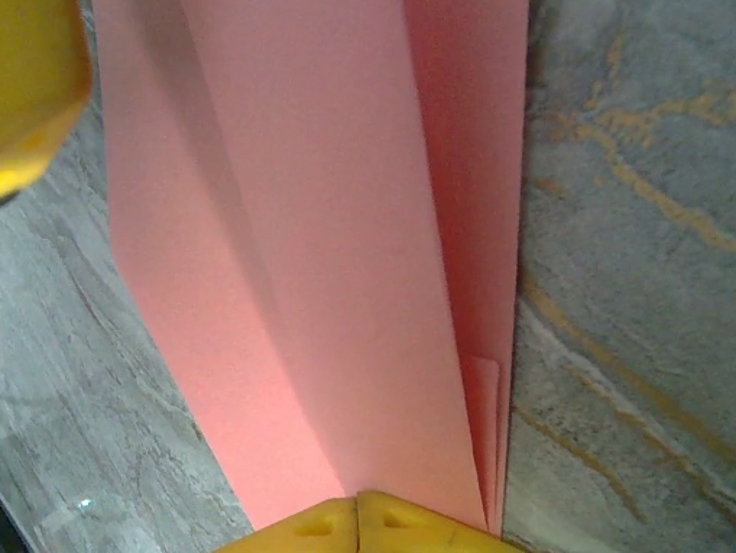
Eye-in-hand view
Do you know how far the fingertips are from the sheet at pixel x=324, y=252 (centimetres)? 4.5 cm
